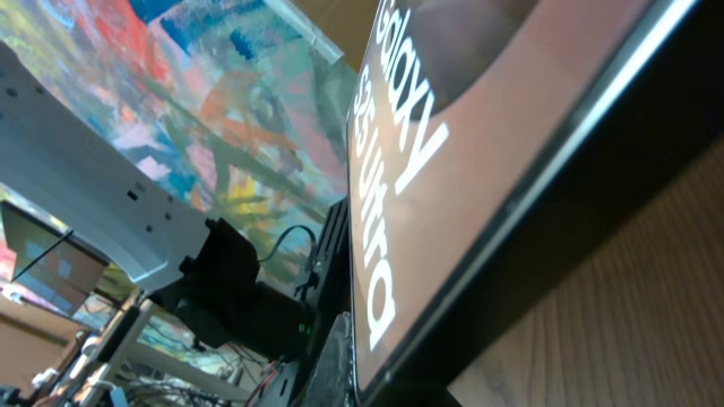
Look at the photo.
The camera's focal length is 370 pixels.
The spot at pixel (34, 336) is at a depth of 323.0cm.
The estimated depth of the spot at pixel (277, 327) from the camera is 35.1cm.
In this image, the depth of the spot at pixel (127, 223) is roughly 26.6cm.
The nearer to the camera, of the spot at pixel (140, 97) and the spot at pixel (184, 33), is the spot at pixel (184, 33).
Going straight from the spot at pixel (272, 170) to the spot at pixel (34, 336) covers 362.9cm.
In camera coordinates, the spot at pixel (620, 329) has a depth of 18.7cm.
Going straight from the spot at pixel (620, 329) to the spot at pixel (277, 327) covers 27.4cm.
